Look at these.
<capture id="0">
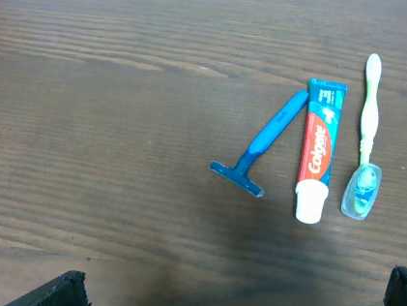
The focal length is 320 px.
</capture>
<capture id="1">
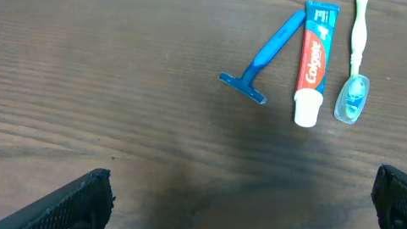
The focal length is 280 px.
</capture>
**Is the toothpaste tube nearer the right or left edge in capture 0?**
right

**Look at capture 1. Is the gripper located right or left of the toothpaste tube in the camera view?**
left

